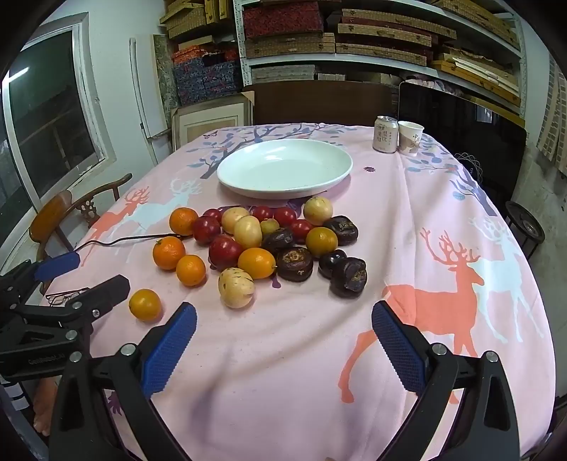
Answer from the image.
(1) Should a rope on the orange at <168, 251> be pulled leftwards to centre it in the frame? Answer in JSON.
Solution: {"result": "no"}
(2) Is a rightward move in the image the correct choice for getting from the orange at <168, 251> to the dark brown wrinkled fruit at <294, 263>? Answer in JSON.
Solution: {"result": "yes"}
